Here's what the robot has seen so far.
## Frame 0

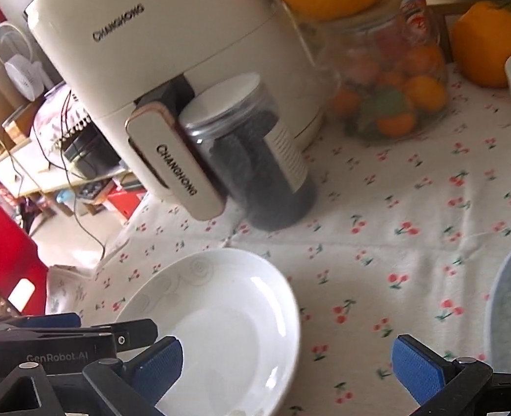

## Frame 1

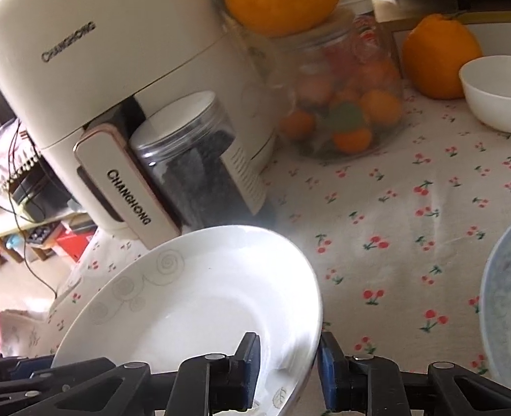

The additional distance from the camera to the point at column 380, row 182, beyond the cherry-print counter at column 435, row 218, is five centimetres.
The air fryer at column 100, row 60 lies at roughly twenty-six centimetres from the camera.
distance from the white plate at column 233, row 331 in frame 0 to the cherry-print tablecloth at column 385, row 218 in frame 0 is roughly fourteen centimetres
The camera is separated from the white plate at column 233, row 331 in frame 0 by twenty-six centimetres.
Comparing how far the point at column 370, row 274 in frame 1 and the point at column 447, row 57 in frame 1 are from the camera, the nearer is the point at column 370, row 274 in frame 1.
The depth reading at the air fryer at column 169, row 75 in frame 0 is thirty centimetres.
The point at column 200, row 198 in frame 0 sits thirty-one centimetres from the camera.
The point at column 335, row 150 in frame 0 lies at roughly thirty-six centimetres from the camera.
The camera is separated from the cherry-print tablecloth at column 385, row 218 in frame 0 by twenty-seven centimetres.
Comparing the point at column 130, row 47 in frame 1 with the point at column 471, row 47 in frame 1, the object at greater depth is the point at column 471, row 47 in frame 1.
